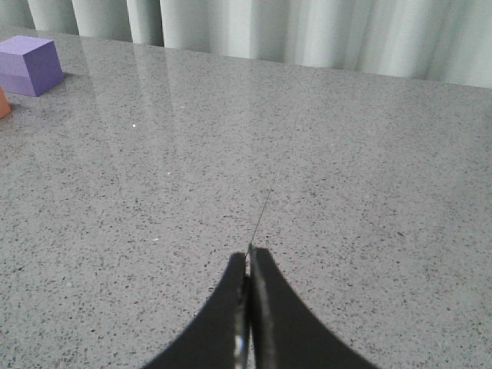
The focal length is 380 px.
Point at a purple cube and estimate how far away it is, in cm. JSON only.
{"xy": [29, 63], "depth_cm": 50.2}
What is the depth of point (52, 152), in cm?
42.2
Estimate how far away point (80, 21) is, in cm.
71.6
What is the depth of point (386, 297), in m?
0.285
